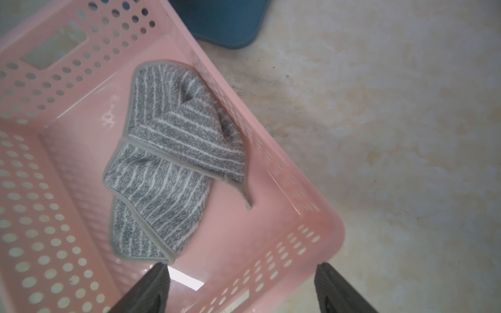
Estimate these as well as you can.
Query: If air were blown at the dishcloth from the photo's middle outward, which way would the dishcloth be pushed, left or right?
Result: Left.
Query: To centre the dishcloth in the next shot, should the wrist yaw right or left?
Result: Left.
